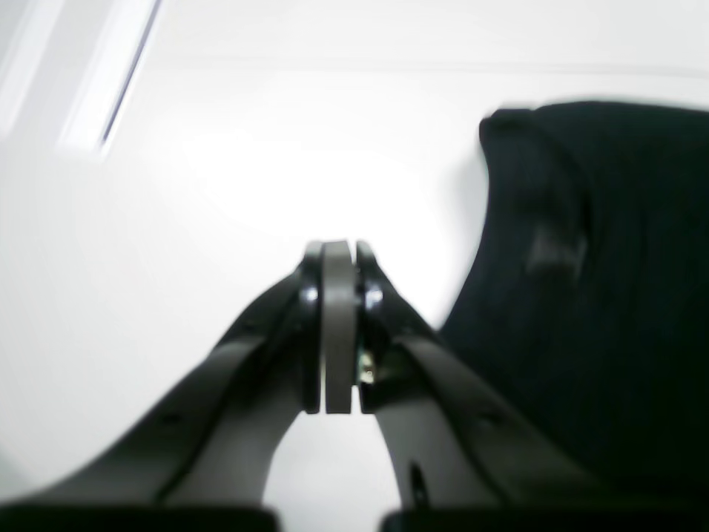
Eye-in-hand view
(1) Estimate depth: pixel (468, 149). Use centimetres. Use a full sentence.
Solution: Pixel (468, 149) is at a depth of 25.8 cm.
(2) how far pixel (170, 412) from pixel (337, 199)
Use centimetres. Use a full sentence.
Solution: The distance from pixel (170, 412) to pixel (337, 199) is 23.2 cm.
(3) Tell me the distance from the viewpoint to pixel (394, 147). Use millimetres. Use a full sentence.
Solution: In camera coordinates, pixel (394, 147) has a depth of 276 mm.
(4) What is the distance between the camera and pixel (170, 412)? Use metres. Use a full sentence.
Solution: Looking through the camera, pixel (170, 412) is about 0.062 m away.
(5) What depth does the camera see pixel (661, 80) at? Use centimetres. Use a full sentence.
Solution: The distance between the lens and pixel (661, 80) is 22.4 cm.
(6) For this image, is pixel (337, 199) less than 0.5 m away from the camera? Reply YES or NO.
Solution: YES.
